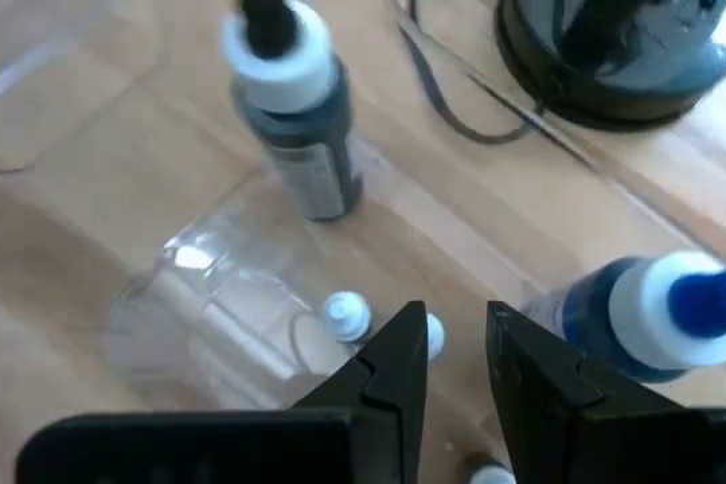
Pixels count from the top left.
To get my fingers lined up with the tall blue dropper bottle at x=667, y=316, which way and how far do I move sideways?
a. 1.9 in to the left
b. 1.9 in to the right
b
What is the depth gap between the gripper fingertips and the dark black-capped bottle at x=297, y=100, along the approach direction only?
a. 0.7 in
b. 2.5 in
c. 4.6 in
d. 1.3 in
d
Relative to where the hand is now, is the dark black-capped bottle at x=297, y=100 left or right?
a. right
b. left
b
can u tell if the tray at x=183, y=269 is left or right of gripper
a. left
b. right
a
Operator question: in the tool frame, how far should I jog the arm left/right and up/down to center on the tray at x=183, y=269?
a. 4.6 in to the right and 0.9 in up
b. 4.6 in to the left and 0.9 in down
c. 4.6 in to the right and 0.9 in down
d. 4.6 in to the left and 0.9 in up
b
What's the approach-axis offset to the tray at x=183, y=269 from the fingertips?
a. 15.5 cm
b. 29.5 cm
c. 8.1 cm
c
